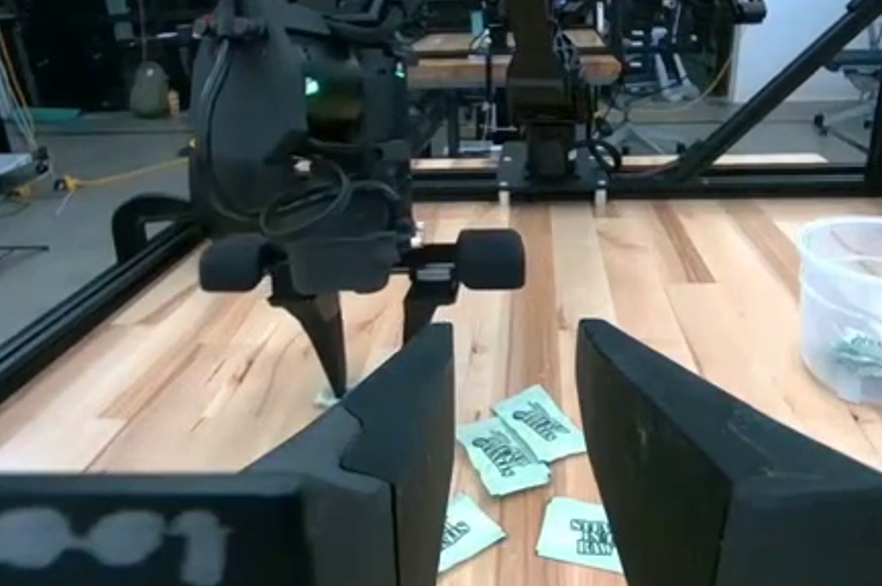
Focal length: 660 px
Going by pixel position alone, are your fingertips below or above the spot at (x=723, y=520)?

Above

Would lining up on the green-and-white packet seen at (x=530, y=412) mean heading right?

Yep

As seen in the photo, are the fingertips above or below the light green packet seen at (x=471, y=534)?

Above

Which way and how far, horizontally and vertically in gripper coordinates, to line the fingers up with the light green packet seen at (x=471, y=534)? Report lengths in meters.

0.006 m left, 0.178 m down

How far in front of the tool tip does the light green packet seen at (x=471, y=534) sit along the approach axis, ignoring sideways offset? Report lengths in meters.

0.142 m

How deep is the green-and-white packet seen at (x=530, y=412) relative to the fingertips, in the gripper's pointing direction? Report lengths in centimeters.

23.3 cm

